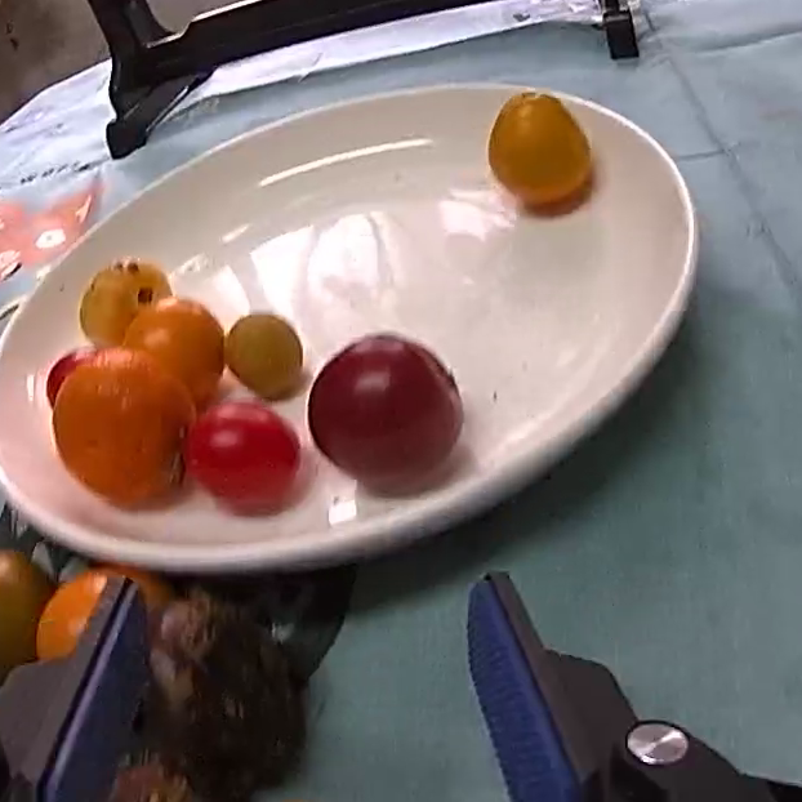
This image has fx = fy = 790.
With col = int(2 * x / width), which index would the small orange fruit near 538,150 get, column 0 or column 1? column 1
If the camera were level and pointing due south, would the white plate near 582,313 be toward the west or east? west
